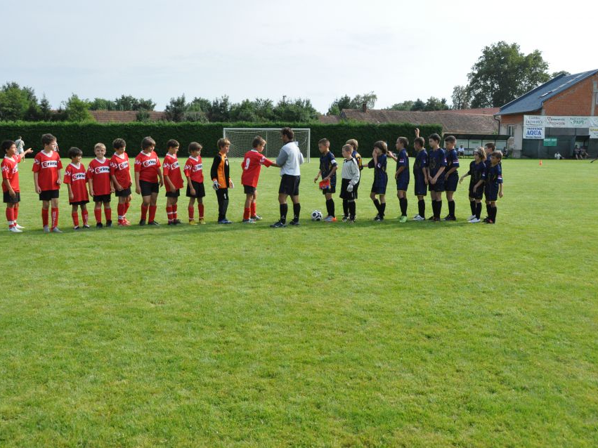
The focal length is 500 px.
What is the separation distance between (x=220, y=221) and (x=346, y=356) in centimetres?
717

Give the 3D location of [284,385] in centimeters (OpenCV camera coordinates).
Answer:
(-11, 120, 375)

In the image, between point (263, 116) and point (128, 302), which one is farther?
point (263, 116)

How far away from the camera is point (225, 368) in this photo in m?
4.02

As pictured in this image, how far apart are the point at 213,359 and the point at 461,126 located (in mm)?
73957

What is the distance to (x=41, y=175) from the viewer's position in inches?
383

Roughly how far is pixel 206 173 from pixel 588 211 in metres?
17.0

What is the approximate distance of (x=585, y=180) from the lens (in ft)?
72.6

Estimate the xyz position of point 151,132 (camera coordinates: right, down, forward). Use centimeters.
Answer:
(-1252, -778, 4287)

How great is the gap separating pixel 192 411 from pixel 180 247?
5.28 m

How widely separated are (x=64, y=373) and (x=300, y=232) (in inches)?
247

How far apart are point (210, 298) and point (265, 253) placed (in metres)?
2.35

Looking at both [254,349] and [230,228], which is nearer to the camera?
[254,349]

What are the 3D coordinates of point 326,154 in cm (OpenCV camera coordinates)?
(61, -153, 1118)

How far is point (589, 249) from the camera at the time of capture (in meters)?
8.23

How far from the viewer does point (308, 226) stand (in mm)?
10554

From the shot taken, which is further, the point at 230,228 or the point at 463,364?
the point at 230,228

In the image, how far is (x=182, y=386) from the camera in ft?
12.3

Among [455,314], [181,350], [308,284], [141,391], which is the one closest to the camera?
[141,391]

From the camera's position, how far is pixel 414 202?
14.6 metres

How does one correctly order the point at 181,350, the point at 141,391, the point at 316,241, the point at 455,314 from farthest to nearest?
the point at 316,241 → the point at 455,314 → the point at 181,350 → the point at 141,391

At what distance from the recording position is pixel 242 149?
4040 cm

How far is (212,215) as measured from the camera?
12182 millimetres
